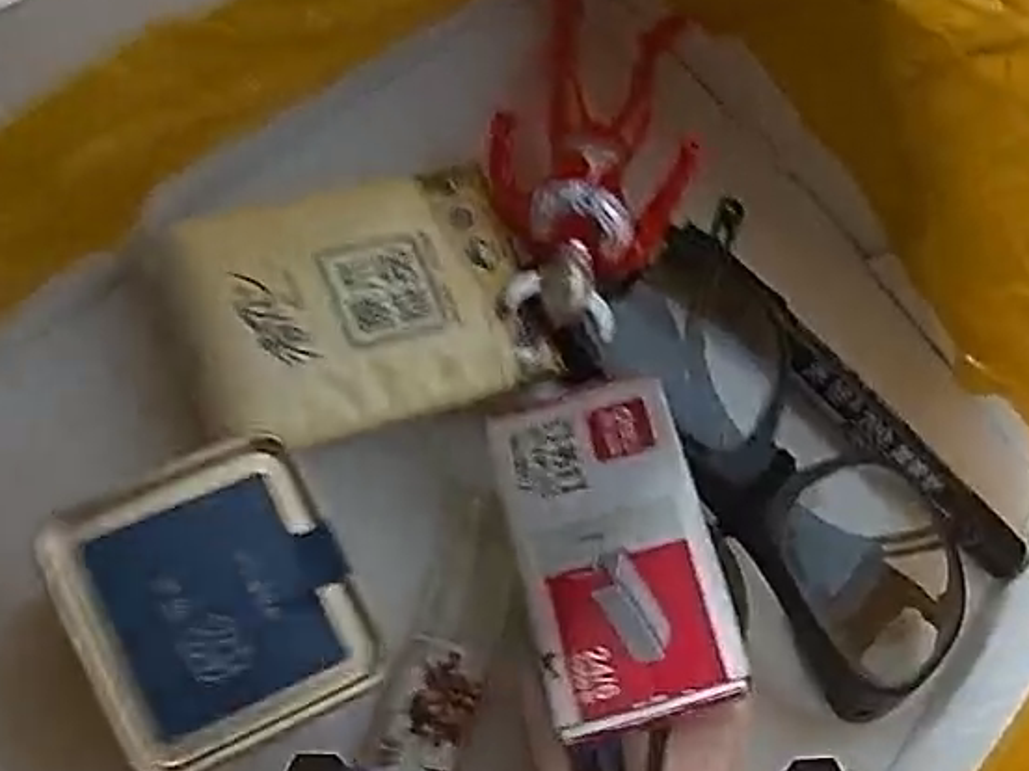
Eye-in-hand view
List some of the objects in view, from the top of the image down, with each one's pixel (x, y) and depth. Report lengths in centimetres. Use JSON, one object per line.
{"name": "beige tissue packet", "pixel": [328, 315], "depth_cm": 22.6}
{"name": "black eyeglasses", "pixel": [866, 550], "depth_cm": 28.1}
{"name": "red and white staples box", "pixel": [631, 611], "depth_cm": 21.8}

